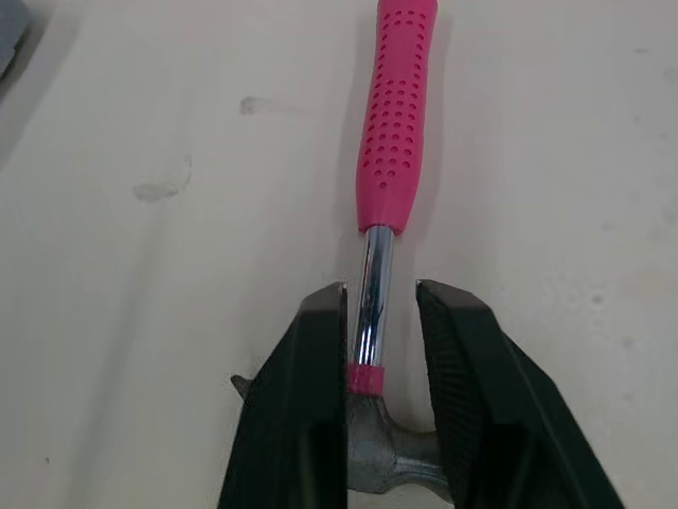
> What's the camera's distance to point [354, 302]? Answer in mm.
129mm.
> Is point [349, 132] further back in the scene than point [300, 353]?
yes
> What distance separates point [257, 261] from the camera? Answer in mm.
Depth: 138mm.
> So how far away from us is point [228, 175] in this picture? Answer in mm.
It's 152mm away.
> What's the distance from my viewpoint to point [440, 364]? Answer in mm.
I'd estimate 79mm.
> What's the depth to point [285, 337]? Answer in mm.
It's about 75mm away.
